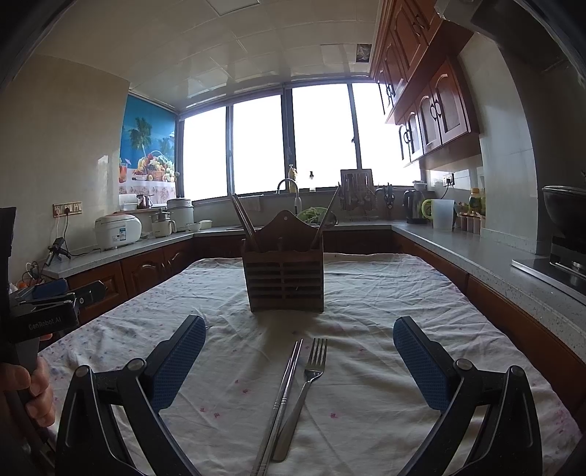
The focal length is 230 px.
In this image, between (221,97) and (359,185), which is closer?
(359,185)

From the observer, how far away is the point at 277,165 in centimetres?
214.0

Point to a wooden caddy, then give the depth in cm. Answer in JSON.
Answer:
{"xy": [285, 280], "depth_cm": 40.3}

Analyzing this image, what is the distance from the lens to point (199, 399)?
19.1 cm

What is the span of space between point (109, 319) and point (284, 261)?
0.410 meters

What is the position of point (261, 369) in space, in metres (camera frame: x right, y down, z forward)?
(-0.045, 0.146, 0.250)

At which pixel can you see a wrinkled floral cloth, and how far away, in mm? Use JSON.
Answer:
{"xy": [366, 293], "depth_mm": 463}

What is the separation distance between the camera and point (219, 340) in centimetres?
31.6

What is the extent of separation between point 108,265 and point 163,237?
71.4 cm

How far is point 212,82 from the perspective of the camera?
169.1 centimetres

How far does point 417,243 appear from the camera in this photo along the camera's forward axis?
85.1 centimetres

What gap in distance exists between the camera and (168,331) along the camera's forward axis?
0.330 metres

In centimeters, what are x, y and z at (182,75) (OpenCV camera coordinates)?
(-105.7, -161.6, 138.5)

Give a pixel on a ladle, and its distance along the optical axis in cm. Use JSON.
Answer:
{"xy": [321, 227], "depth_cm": 41.9}

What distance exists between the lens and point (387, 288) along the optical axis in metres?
0.473

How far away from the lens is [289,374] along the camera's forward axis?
0.239m

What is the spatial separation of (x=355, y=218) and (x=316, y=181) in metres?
0.576

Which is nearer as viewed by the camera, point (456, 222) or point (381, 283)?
point (381, 283)

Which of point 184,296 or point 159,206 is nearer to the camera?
point 184,296

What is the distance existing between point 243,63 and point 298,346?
7.180 ft
